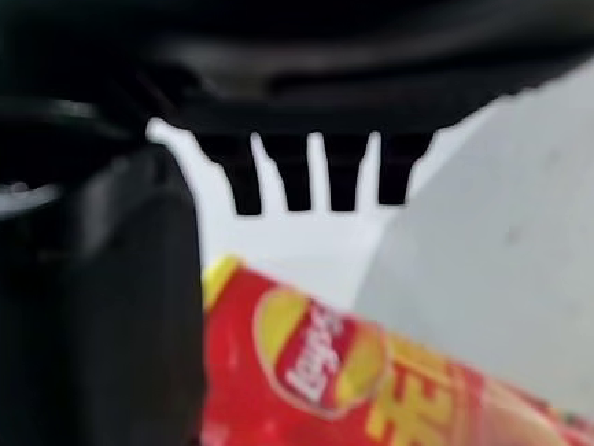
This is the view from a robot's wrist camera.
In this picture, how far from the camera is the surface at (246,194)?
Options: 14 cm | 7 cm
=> 14 cm
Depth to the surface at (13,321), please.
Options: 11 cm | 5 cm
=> 5 cm
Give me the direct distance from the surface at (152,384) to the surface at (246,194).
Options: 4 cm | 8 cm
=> 8 cm
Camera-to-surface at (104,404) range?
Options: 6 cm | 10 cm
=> 6 cm
